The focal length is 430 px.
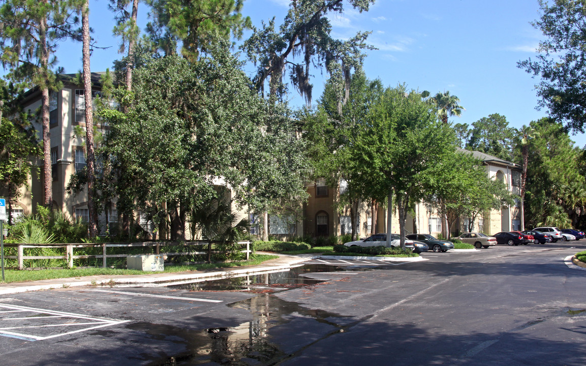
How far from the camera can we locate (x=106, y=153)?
19281 millimetres

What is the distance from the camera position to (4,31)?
21.4 metres

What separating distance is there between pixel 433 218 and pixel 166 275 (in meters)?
41.2

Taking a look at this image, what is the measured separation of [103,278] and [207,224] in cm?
530

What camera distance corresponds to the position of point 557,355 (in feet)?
21.4

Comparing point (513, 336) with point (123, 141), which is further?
point (123, 141)

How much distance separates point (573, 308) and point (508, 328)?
3.10 meters

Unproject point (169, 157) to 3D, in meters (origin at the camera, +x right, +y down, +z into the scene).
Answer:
(-4.77, -0.97, 16.69)

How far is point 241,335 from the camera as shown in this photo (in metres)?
7.81

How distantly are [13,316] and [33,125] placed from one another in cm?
2346

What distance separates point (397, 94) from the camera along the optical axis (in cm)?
3000

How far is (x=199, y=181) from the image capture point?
16953 mm

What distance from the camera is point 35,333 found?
765 centimetres

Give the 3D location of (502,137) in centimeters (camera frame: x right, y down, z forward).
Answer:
(3783, -822, 7812)

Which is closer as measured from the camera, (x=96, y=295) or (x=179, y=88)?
(x=96, y=295)

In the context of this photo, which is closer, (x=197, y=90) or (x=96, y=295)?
(x=96, y=295)

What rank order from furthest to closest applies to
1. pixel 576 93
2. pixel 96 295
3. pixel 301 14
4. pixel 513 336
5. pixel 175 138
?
pixel 301 14, pixel 576 93, pixel 175 138, pixel 96 295, pixel 513 336

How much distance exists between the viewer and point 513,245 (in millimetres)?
43219

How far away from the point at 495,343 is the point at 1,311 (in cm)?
1014

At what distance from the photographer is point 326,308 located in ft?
33.9

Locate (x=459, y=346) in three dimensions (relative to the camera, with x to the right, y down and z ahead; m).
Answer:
(2.70, 2.66, 7.02)

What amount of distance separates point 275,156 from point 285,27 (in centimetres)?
1364

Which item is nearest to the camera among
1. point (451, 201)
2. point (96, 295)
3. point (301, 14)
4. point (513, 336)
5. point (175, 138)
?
point (513, 336)
